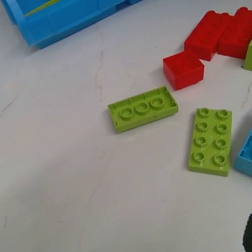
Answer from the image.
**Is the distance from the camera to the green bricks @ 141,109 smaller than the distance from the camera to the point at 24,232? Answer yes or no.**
no

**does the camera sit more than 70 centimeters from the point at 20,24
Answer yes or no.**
no

